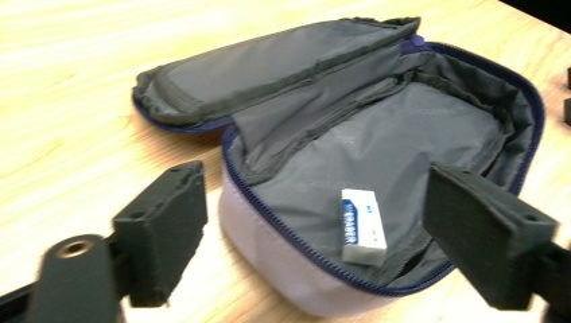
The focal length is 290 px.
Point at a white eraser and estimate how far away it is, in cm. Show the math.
Location: (362, 225)
Edge pixels: (344, 227), (381, 227)
Apparent size = 381 - 344 = 37 px
Actual size ≈ 1.7 cm
Depth = focal length · actual size / apparent size = 290 · 1.7 / 37 = 13.3 cm
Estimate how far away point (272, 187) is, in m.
0.171
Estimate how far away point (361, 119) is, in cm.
21.5
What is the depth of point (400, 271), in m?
0.138
